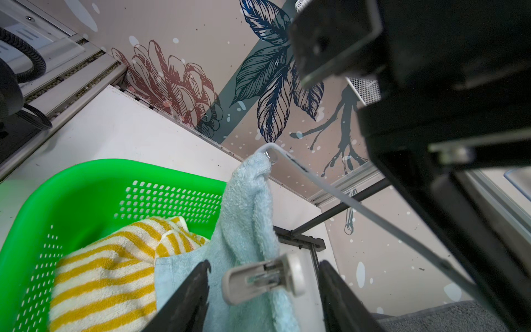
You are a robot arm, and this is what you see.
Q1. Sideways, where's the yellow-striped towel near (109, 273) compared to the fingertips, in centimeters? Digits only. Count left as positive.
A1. 14.3

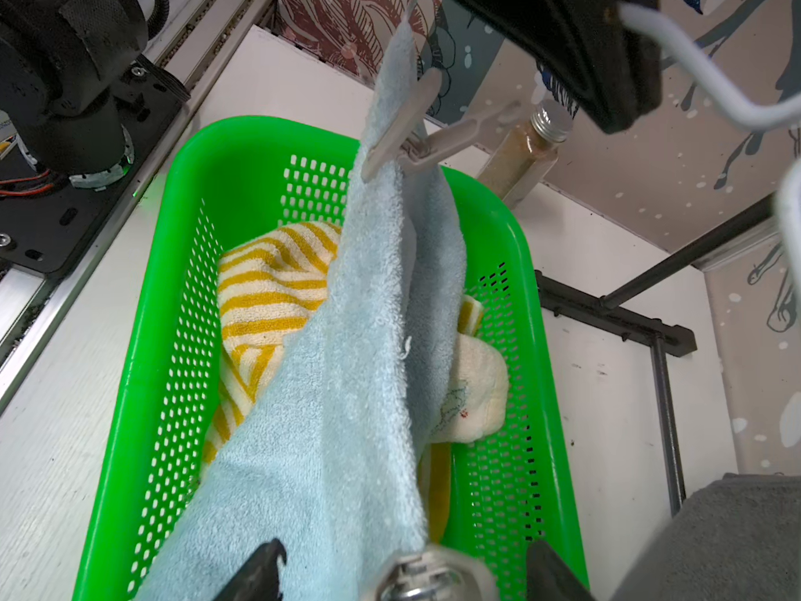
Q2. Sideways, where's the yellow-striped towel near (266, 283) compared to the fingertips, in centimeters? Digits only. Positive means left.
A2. 9.1

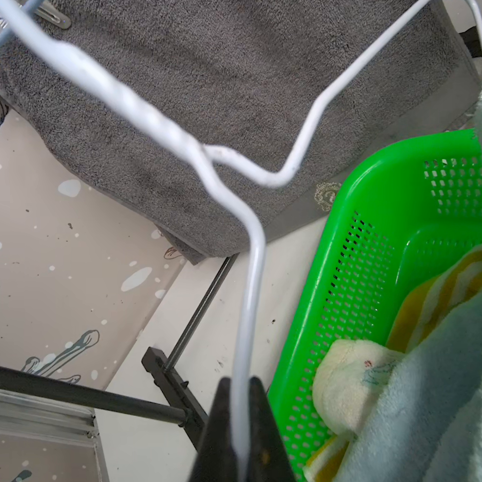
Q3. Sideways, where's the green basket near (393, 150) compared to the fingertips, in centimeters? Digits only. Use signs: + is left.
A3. -14.9

